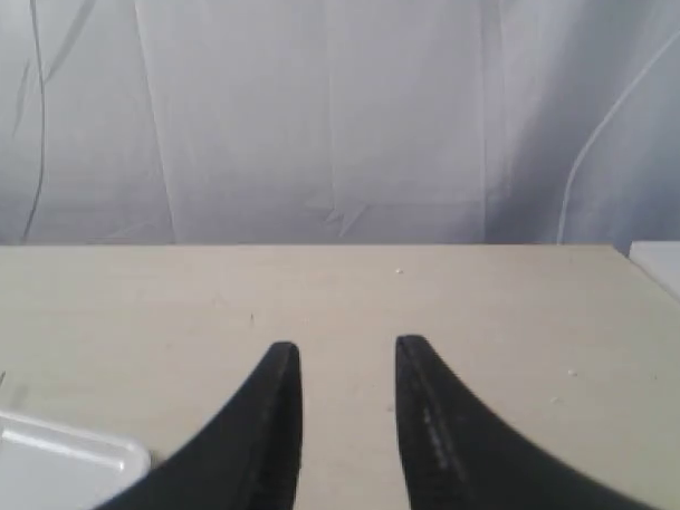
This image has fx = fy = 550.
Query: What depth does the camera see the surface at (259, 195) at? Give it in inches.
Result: It's roughly 35.0 in from the lens.
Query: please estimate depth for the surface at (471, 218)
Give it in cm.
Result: Roughly 87.8 cm from the viewpoint.
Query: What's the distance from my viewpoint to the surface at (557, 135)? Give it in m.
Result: The surface at (557, 135) sits about 0.809 m away.
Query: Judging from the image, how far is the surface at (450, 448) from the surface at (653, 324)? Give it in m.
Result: approx 0.575 m
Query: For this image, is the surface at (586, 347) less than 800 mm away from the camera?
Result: Yes.
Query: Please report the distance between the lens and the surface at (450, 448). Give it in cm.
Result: 7.6 cm from the camera.
